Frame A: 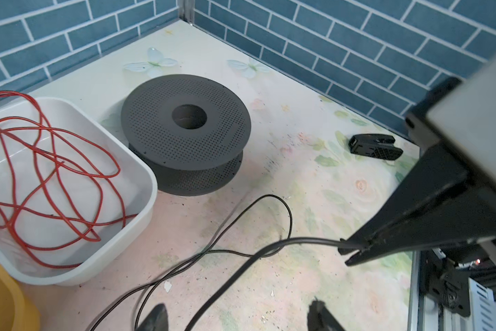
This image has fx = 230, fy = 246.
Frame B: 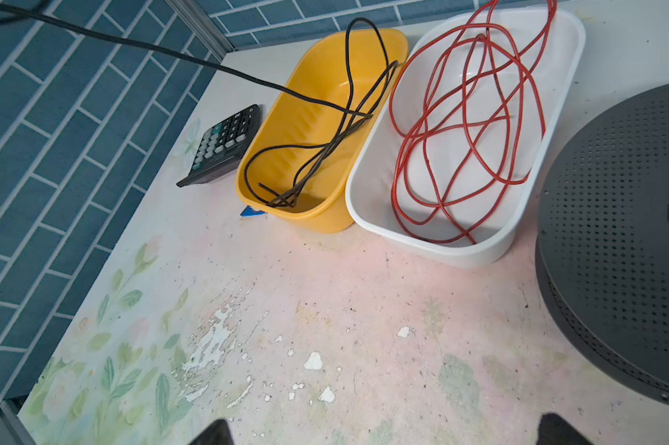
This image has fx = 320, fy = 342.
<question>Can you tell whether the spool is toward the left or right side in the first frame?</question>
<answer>left</answer>
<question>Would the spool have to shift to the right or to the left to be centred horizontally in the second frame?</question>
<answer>left</answer>
